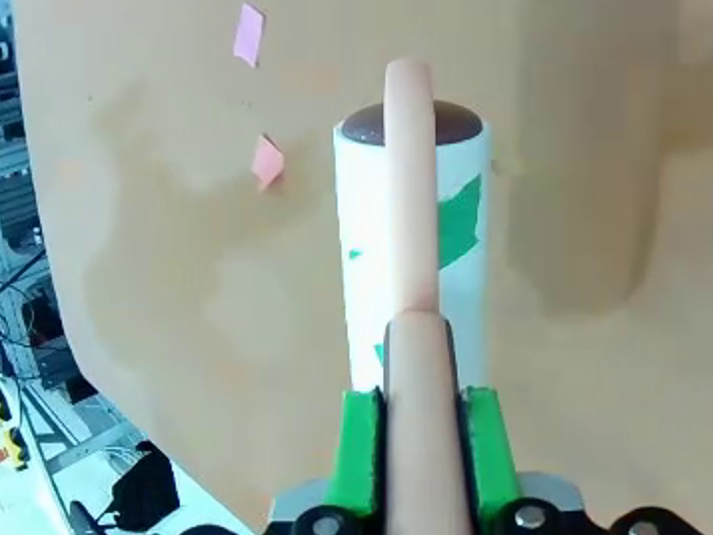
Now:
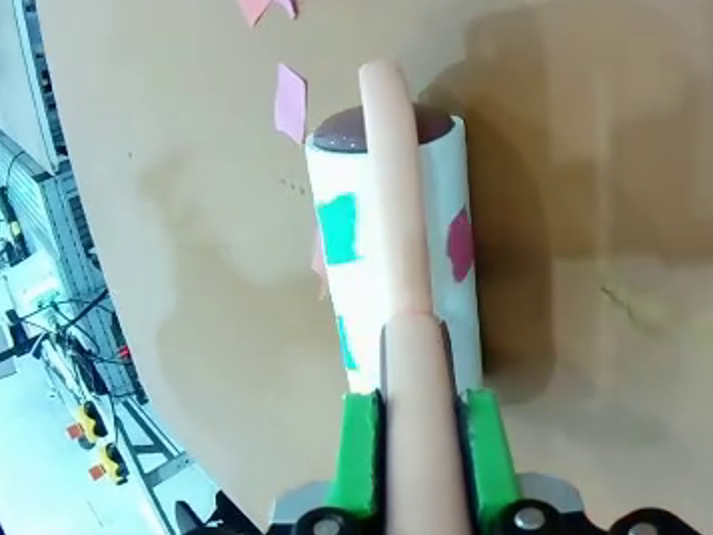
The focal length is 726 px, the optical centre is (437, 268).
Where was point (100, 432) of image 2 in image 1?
[5, 415]
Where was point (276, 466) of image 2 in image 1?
[196, 377]
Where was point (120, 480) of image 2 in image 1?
[21, 465]
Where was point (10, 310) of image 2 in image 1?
out of view
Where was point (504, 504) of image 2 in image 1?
on the gripper
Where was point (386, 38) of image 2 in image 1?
out of view
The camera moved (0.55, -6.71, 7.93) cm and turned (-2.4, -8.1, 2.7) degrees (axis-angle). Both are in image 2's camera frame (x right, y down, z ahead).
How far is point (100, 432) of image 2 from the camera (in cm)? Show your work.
Match in image 1: (5, 415)
Lens distortion: too large to triangulate
Estimated depth ~ 169.8 cm
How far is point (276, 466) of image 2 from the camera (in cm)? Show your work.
Match in image 1: (196, 377)
Lens distortion: too large to triangulate
Estimated depth ~ 46.9 cm
